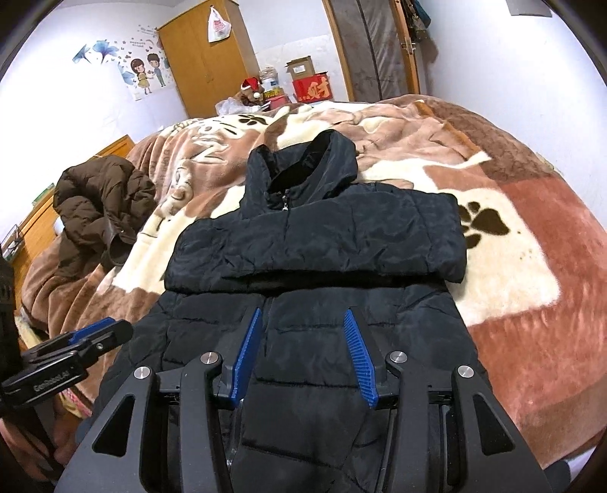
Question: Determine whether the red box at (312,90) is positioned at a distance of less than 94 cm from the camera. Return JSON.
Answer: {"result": false}

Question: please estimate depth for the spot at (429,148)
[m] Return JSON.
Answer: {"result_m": 0.535}

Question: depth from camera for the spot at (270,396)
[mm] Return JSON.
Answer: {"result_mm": 204}

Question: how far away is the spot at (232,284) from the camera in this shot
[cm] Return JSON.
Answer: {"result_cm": 33.5}

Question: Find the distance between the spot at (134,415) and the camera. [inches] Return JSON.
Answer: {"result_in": 1.7}

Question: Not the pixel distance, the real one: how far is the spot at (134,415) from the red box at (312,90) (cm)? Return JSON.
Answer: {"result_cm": 279.1}

